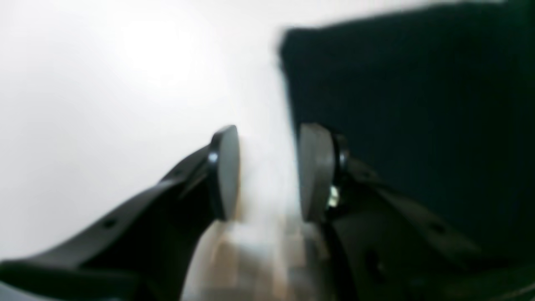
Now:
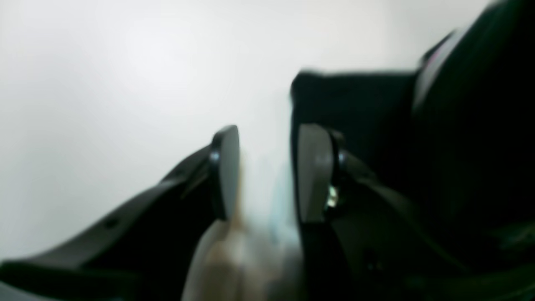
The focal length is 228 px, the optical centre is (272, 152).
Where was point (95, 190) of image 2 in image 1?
[43, 164]
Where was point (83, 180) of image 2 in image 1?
[27, 155]
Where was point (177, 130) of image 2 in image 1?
[126, 86]
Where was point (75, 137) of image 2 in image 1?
[9, 106]
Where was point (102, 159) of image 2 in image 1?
[44, 128]
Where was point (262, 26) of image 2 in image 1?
out of view
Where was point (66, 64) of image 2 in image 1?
out of view
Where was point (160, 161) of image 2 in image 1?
[112, 124]
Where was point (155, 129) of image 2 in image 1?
[100, 88]
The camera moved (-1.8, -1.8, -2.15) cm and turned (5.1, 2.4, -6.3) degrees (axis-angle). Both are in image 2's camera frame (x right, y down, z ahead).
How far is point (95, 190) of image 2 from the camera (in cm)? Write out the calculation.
Same point in image 1: (43, 164)
Lens distortion: small
Corrected for the turn = (43, 164) rotated by (-5.1, -2.4, 6.3) degrees = (21, 158)
Shift in x = 21 - 95 = -74 px
Pixels from centre = 21 - 272 = -251 px
Depth = (focal length * move right - pixels from centre * move ahead) / shift = (228 * (-1.8) - (-251) * (-2.15)) / (-74) = (-410.4 - 539.65) / (-74) = -950.05 / (-74) = 12.8 cm
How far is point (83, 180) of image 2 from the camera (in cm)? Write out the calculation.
Same point in image 1: (27, 155)
Lens distortion: small
Corrected for the turn = (27, 155) rotated by (-5.1, -2.4, 6.3) degrees = (6, 147)
Shift in x = 6 - 83 = -77 px
Pixels from centre = 6 - 272 = -266 px
Depth = (focal length * move right - pixels from centre * move ahead) / shift = (228 * (-1.8) - (-266) * (-2.15)) / (-77) = (-410.4 - 571.9) / (-77) = -982.3 / (-77) = 12.8 cm
